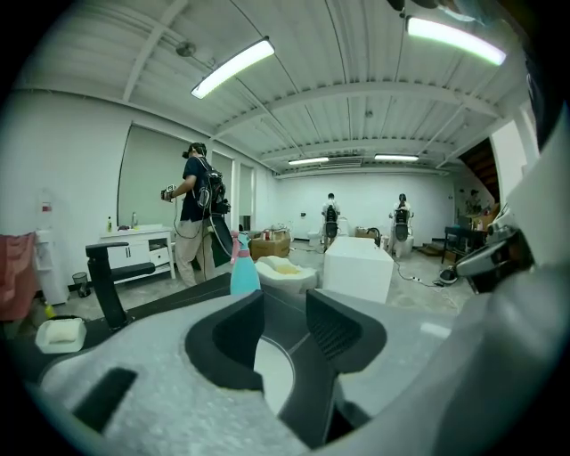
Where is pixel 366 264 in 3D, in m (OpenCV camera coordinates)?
(0.866, 0.422, 1.281)

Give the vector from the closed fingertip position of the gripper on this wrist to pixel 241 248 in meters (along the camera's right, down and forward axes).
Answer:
(-0.117, 0.003, 0.215)

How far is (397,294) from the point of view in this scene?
140.8 centimetres

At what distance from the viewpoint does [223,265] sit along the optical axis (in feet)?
7.952

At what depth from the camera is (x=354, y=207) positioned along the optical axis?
4305 millimetres

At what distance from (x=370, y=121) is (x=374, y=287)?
3.013 meters

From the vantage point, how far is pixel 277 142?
3.311 metres

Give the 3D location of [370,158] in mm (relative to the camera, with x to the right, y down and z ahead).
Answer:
(2720, -2175, 3644)

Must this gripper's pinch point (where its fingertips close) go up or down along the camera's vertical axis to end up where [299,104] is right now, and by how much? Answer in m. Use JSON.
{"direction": "up", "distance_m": 1.928}

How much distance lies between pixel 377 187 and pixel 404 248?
217.0 centimetres

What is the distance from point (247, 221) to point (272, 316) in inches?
166.85

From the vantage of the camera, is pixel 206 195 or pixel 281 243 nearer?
pixel 206 195

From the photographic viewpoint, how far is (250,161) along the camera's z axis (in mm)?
3960

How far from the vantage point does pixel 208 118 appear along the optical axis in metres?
2.074

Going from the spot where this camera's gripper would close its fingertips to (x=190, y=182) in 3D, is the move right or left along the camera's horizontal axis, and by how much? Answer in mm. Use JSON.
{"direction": "left", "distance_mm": 836}

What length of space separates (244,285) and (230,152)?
385.0 centimetres

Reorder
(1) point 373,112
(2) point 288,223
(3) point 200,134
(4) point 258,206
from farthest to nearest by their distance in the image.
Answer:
(2) point 288,223 → (4) point 258,206 → (3) point 200,134 → (1) point 373,112

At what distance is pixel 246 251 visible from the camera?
0.327 metres

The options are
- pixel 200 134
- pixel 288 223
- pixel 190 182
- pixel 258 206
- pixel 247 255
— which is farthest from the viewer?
pixel 288 223

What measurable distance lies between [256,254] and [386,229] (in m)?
4.201

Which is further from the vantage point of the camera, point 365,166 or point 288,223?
point 288,223

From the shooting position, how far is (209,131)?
2.310 meters

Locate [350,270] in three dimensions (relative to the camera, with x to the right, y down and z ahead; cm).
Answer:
(72.0, 49.6, 136.5)

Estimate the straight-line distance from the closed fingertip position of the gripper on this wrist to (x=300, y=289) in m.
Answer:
1.626

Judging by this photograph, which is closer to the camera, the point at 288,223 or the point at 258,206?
the point at 258,206

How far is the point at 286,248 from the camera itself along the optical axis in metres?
3.163

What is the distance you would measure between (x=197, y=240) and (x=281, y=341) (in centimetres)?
129.0
